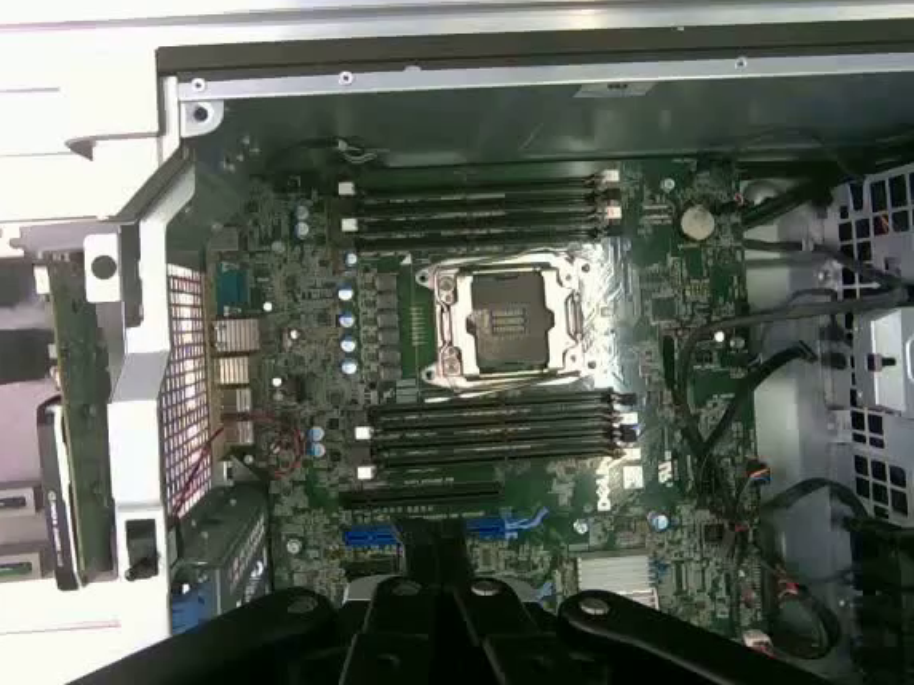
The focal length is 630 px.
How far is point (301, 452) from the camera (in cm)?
35.7
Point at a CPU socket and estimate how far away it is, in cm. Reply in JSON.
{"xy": [507, 310], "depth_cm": 36.0}
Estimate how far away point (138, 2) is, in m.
0.38
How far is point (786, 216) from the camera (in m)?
0.38
